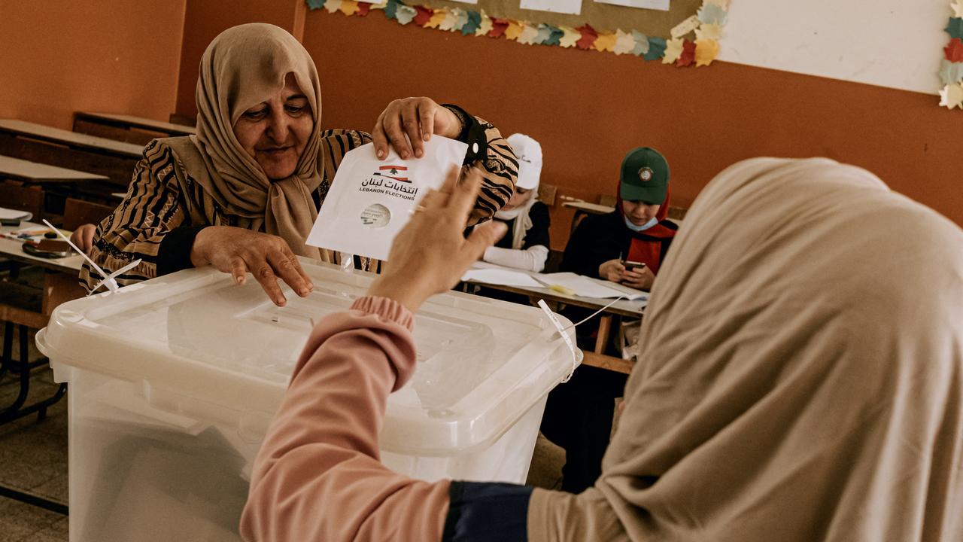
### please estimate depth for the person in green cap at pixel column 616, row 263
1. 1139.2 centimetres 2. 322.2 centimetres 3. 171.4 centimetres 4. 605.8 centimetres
2.

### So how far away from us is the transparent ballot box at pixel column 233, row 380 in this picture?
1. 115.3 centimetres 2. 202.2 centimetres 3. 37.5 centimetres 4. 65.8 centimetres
1.

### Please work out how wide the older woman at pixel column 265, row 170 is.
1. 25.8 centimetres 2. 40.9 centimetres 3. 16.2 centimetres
2.

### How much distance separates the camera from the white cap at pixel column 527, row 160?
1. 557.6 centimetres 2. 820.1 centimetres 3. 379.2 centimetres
3.

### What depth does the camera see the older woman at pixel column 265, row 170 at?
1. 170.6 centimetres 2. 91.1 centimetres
1.

